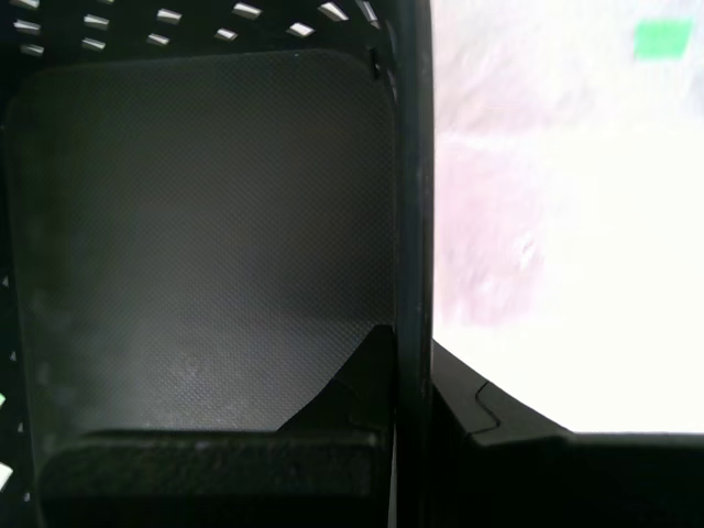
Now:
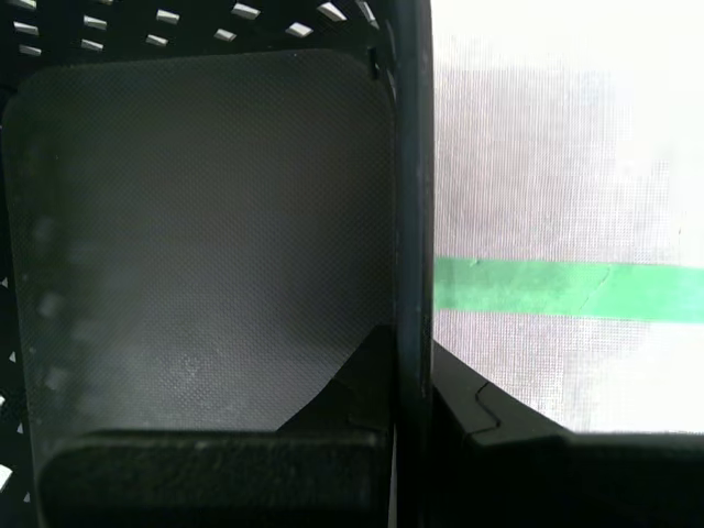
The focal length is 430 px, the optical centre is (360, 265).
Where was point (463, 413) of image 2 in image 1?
on the gripper
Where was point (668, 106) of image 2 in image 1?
hidden
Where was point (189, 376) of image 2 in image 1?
moved
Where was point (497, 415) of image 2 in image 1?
on the gripper
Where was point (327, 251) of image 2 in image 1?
moved
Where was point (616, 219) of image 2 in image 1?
hidden
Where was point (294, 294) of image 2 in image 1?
moved
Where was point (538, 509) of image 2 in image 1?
on the gripper
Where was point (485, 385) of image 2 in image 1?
on the gripper
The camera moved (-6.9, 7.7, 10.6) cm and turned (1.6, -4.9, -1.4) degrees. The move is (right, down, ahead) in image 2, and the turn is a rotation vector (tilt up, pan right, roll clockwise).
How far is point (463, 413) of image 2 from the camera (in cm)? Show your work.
In image 1: it moves with the camera, so can't triangulate
Depth by eye ≈ 6.3 cm
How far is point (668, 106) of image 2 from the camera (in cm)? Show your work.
In image 1: hidden, so can't triangulate
Depth by eye ≈ 14.0 cm
